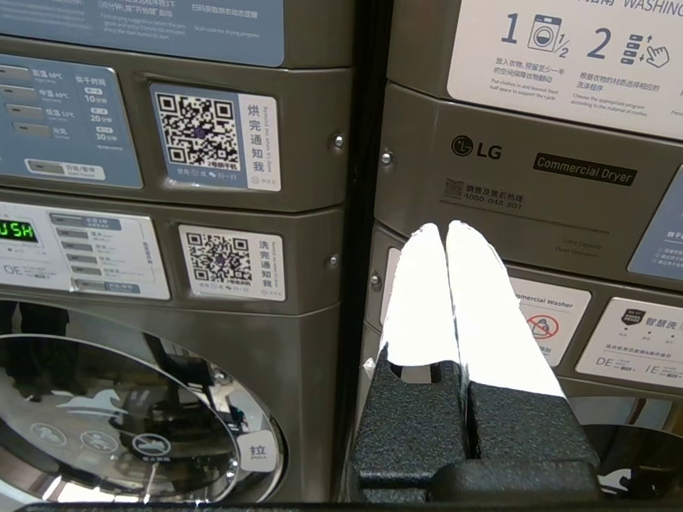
1. Vertically in the frame, which direction is the QR sticker from the white instruction label: down or up?
up
2. Based on the image, is the QR sticker less than 1.2 inches across? Return a boolean.
false
3. Does the white instruction label have a width below 8 inches? Return a boolean.
true
4. Would the QR sticker have to shift to the right or to the left to be centred horizontally in the shot?
right
